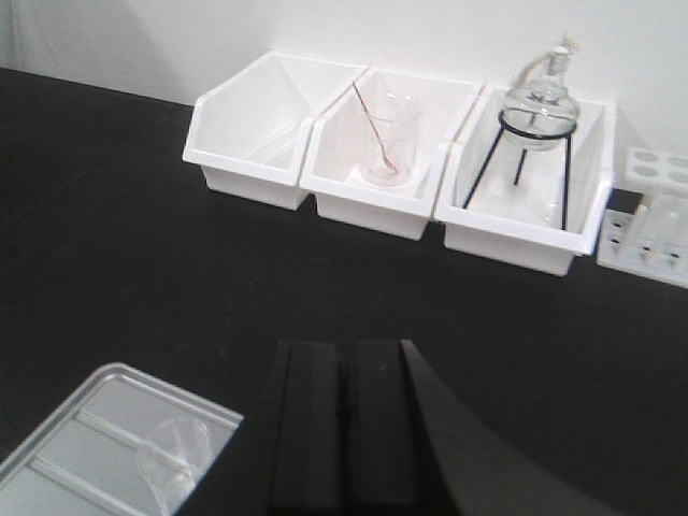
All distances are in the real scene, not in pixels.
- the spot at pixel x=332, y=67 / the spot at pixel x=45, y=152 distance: 0.44 meters.
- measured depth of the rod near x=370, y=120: 0.67 meters.
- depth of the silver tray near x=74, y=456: 0.40 meters.
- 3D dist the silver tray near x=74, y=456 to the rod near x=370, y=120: 0.48 meters.
